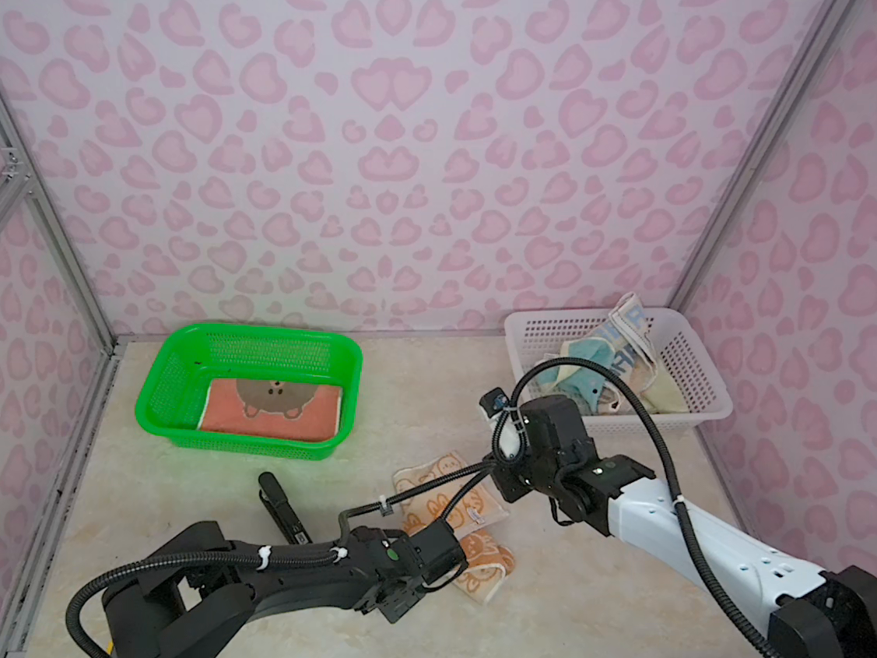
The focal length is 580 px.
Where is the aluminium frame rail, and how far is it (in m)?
(19, 181), 0.915 m
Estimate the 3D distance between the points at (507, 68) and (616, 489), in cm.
64.6
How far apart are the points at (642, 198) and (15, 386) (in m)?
1.120
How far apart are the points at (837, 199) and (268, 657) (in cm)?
104.3
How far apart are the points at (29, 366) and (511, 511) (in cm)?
86.3
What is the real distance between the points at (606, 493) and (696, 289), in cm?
74.5
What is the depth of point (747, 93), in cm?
88.9
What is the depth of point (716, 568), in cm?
49.4
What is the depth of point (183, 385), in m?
1.124
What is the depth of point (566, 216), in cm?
105.7
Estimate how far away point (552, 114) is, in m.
0.926
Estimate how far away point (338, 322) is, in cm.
125.0
